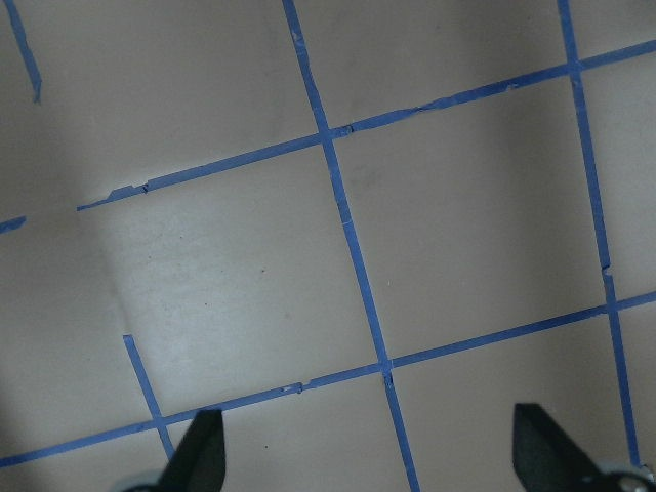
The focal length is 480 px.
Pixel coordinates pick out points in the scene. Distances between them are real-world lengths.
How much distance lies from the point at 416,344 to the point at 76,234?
0.357 metres

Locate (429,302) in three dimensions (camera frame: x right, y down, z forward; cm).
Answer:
(10.1, 5.8, 48.3)

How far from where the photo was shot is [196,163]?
1.491ft

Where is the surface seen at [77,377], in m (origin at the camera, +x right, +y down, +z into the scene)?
(-0.264, 0.137, 0.496)

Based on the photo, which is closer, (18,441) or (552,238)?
(552,238)

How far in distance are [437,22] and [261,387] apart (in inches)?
15.58

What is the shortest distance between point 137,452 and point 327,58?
0.451m

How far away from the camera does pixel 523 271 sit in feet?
1.567

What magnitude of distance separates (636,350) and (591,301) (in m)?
0.074

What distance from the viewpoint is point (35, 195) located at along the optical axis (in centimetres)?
45.9

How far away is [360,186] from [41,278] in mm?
330

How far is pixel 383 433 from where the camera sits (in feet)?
1.679

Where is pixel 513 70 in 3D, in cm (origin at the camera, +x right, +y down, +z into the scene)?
(16.9, -16.2, 44.0)

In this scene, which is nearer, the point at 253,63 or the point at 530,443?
the point at 530,443

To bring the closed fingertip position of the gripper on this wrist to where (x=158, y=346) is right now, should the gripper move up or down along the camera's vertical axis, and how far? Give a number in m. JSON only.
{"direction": "down", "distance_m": 0.046}

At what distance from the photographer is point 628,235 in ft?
1.544

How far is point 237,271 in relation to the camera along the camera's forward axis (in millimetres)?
475

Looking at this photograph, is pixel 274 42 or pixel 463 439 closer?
pixel 274 42

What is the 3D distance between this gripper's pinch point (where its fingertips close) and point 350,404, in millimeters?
361

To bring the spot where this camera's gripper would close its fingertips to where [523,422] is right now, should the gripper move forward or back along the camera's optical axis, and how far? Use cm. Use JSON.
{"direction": "back", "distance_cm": 2.4}

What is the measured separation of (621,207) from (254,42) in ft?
1.262

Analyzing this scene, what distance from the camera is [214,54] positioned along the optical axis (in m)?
0.436

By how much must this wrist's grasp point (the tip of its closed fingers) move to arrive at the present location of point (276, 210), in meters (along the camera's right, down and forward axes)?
(-0.064, -0.092, 0.304)

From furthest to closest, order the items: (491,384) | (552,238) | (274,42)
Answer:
(491,384), (552,238), (274,42)

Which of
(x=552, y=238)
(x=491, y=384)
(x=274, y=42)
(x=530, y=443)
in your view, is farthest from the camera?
(x=491, y=384)

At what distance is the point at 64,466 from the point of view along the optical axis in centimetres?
51.6

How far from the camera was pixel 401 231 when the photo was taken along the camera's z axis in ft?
1.537
